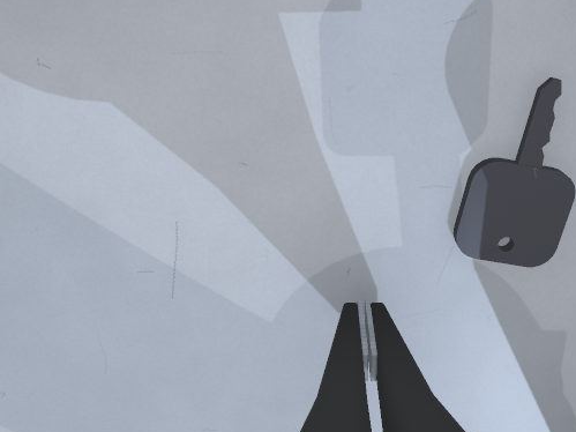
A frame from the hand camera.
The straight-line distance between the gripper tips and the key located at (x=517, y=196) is 5 cm.
